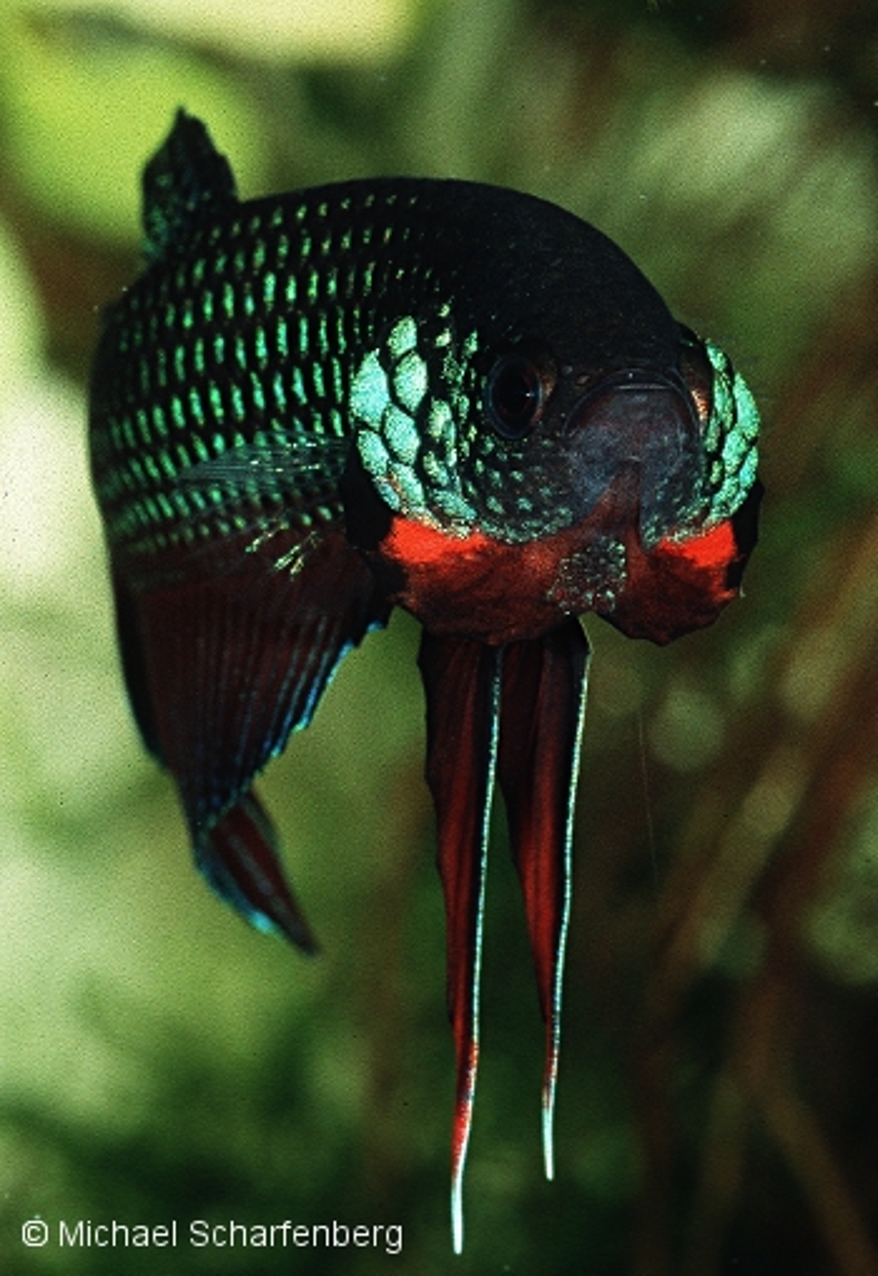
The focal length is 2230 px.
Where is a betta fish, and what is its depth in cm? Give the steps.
Pixel: (402, 492)
Edge pixels: (352, 181), (452, 1224)
Span in the image = √((452 − 352)² + (1224 − 181)²) = 1048 px
True span ≈ 3.7 cm
Depth = focal length × true span / span in the image = 2230 × 3.7 / 1048 = 7.9 cm
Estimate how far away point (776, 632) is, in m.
0.10
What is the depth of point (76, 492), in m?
0.10
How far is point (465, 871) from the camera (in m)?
0.08
